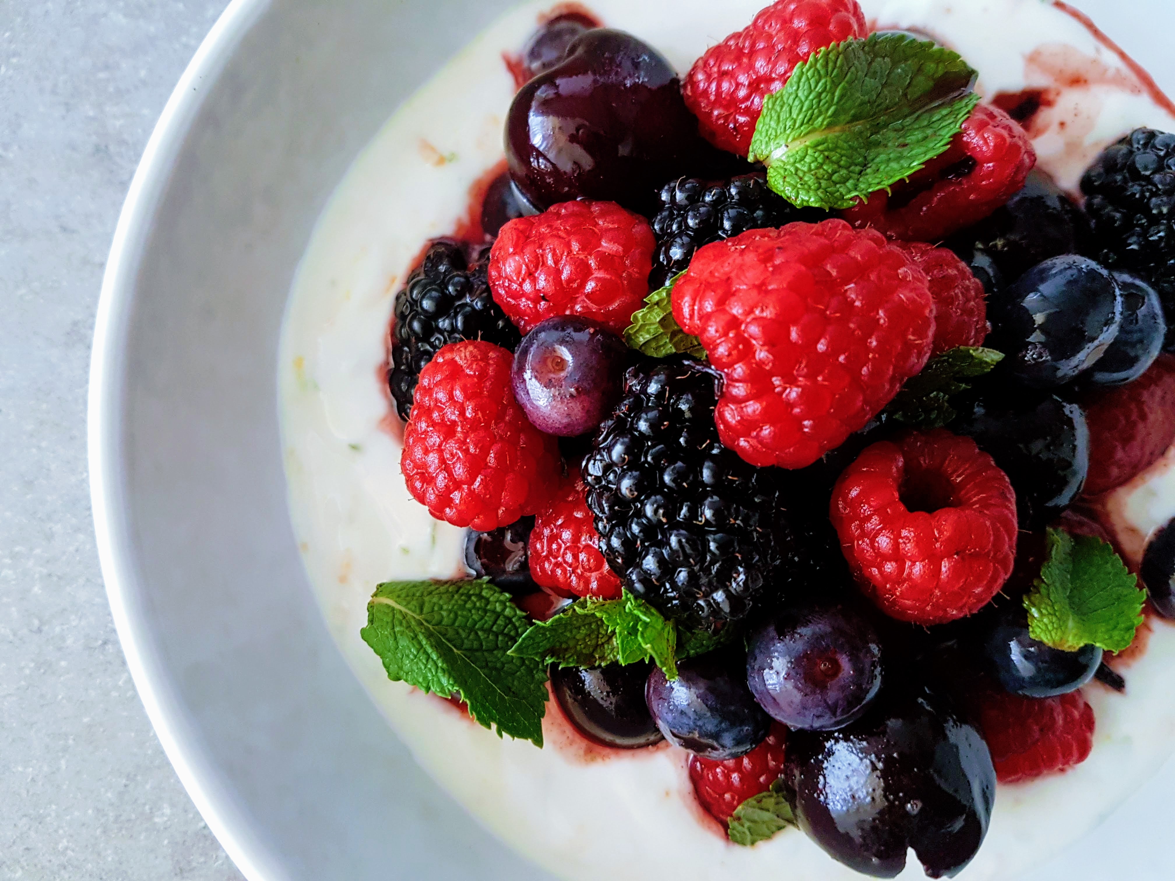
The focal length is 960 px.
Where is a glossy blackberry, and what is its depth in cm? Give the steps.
Location: (682, 499)
Edges: (637, 365), (724, 621)
Size in the image = √((724 − 637)² + (621 − 365)²) = 270 px
Real size ≈ 2.8 cm
Distance from the camera = focal length × real size / size in the image = 960 × 2.8 / 270 = 10.0 cm
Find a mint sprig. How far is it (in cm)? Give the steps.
Location: (861, 119)
Edges: (753, 161), (967, 65)
Size in the image = √((967 − 753)² + (161 − 65)²) = 235 px
Real size ≈ 2.6 cm
Distance from the camera = focal length × real size / size in the image = 960 × 2.6 / 235 = 10.6 cm
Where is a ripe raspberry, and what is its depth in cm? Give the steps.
Location: (805, 335)
Edges: (716, 412), (906, 255)
Size in the image = √((906 − 716)² + (412 − 255)²) = 246 px
Real size ≈ 2.4 cm
Distance from the camera = focal length × real size / size in the image = 960 × 2.4 / 246 = 9.4 cm
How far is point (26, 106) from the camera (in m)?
0.157
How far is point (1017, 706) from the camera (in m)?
0.122
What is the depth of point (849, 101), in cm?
10.5
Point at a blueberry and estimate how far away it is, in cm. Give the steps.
Location: (1031, 445)
Edges: (983, 384), (1072, 500)
Size in the image = √((1072 − 983)² + (500 − 384)²) = 146 px
Real size ≈ 1.7 cm
Distance from the camera = focal length × real size / size in the image = 960 × 1.7 / 146 = 11.2 cm
